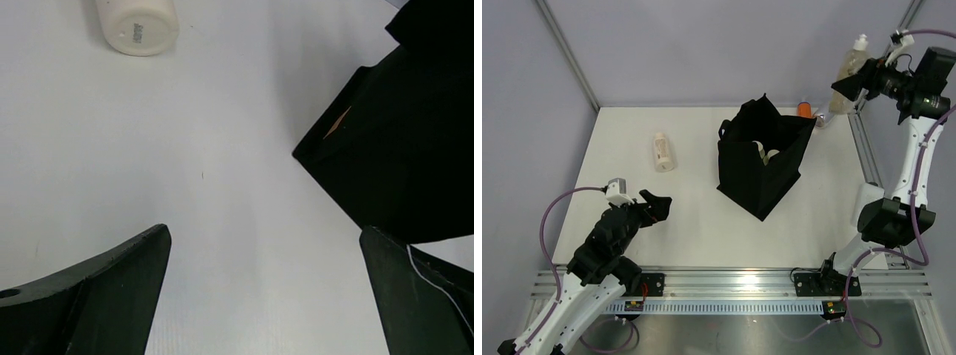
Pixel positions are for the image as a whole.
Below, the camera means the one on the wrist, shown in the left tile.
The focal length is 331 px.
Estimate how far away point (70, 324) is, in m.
0.076
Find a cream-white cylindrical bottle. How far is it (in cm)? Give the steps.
Position in the image: (136, 18)
Opposite edges: (100, 22), (178, 22)
Span in the image = 178 - 100 = 78 px
True span: about 6.7 cm
Depth = focal length * true span / span in the image = 331 * 6.7 / 78 = 28.4 cm
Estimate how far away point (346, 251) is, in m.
0.419
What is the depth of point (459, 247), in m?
0.569
